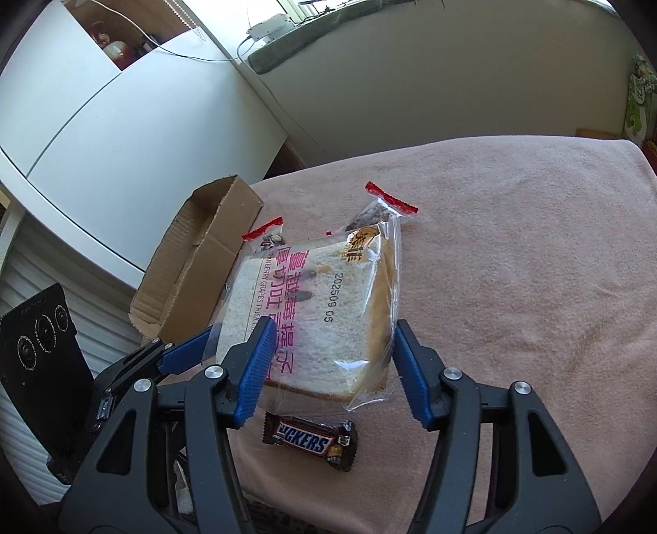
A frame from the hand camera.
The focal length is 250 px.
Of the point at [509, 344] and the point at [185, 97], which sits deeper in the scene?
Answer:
The point at [185, 97].
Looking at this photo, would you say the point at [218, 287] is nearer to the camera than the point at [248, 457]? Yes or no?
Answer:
No.
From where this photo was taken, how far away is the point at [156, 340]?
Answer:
159 mm.
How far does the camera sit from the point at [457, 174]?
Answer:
233 mm.
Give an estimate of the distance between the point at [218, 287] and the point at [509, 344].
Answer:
327 mm.
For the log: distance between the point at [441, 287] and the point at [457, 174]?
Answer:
127 mm.
